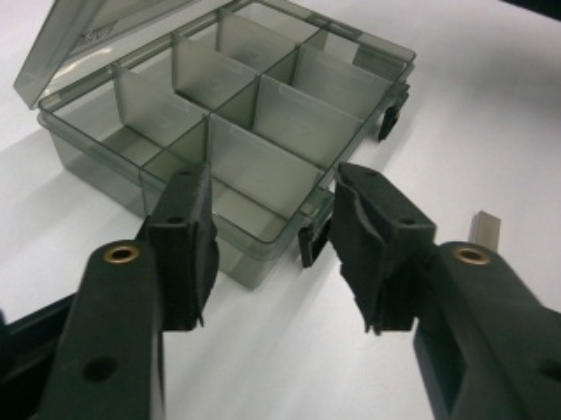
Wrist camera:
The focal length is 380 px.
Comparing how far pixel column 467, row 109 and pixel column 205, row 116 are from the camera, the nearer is pixel column 205, row 116.
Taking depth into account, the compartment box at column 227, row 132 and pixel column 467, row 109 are 21.7 cm apart.
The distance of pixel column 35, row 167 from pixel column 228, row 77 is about 12.0 cm.
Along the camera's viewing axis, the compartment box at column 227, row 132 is 18.4 cm out.
